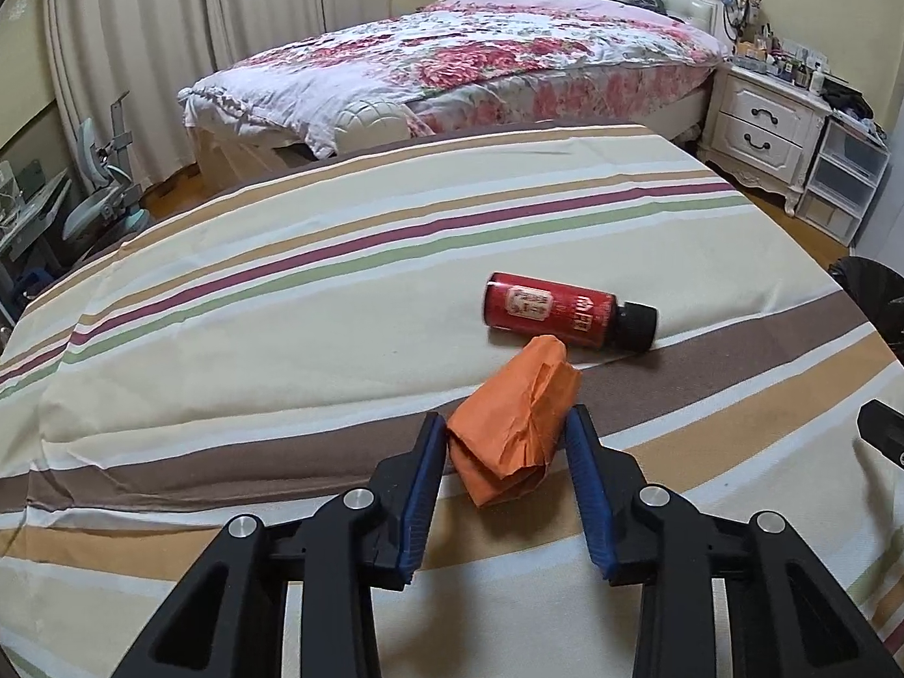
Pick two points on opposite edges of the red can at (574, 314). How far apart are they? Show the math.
Physical size ≈ 7.0 cm
Edge pixels: (484, 297), (655, 331)
Size in pixels = sqrt((655 - 484)^2 + (331 - 297)^2) = 174 px
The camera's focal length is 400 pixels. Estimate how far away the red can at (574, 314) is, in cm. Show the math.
Distance from the camera = focal length * physical size / size in pixels = 400 * 7.0 / 174 = 16.1 cm
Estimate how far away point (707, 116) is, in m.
1.451
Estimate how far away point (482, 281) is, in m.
0.196
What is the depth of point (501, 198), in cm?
24.8
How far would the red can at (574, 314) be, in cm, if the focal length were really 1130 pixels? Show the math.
Distance from the camera = focal length * physical size / size in pixels = 1130 * 7.0 / 174 = 45.5 cm
